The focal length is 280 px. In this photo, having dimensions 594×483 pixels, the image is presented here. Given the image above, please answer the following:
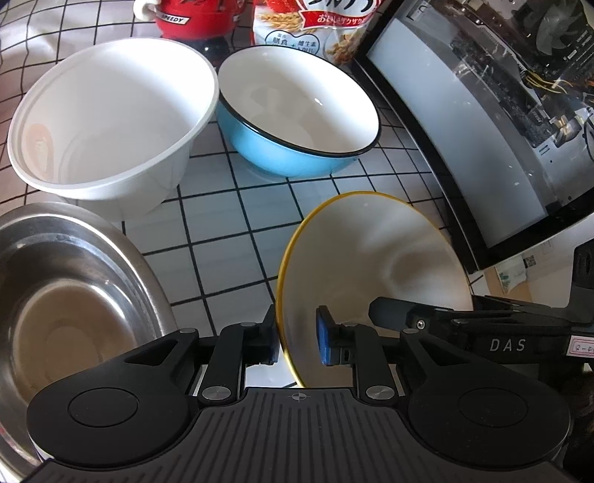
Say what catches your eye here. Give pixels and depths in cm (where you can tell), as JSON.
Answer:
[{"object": "black-framed glass panel", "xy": [482, 130]}, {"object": "yellow-rimmed white plate", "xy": [375, 260], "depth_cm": 19.6}, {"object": "blue enamel bowl", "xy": [297, 123]}, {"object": "white tiled counter", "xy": [230, 230], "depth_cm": 20.8}]

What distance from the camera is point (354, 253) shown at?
189mm

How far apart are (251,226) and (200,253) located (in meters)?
0.05

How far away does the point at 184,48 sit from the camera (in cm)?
15.6

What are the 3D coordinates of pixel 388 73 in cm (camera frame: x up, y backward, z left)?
(24.5, -32.7, -13.1)

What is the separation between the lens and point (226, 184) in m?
0.22

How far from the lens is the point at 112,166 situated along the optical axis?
18.8 centimetres

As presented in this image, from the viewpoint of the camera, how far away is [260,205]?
8.86 inches

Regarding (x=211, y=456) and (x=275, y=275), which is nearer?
(x=211, y=456)

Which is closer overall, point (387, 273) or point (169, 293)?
point (169, 293)

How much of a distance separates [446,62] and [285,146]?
0.856 ft

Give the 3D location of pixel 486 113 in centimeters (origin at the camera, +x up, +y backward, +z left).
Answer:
(14.5, -22.7, -20.8)

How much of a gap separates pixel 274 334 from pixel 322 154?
0.12m

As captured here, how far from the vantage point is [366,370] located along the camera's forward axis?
6.9 centimetres

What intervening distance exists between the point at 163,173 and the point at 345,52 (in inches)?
10.92

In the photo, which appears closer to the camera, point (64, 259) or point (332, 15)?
point (64, 259)

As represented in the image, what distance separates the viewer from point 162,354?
0.250ft

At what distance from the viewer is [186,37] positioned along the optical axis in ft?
0.69
